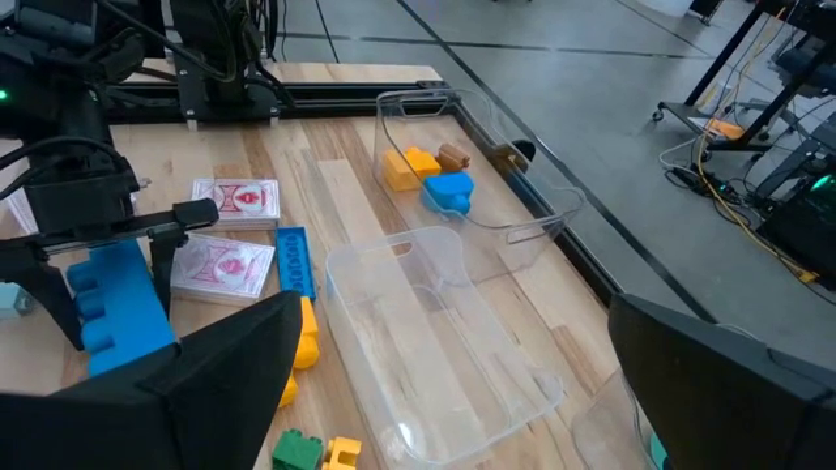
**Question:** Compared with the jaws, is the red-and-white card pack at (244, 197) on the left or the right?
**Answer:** left

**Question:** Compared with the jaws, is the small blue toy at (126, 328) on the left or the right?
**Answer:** left

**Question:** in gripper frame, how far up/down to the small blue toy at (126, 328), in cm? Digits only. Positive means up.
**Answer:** -13.1

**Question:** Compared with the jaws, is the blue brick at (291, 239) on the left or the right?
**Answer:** left

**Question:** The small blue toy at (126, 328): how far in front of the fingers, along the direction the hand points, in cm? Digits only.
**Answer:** 19.3

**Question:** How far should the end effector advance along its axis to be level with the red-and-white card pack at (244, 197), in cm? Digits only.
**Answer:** 37.4

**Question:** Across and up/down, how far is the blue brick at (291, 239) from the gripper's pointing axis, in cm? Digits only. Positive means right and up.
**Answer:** -14.7, -11.0

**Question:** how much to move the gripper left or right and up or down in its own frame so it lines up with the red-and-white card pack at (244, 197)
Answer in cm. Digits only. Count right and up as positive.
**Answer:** -20.8, -7.3

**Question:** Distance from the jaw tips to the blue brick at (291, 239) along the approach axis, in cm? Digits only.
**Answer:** 33.5

